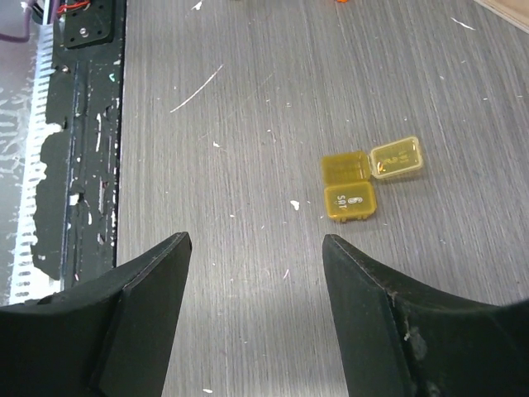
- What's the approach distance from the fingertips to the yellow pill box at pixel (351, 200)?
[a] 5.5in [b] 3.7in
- b
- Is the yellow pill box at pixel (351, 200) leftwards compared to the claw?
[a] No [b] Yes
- a
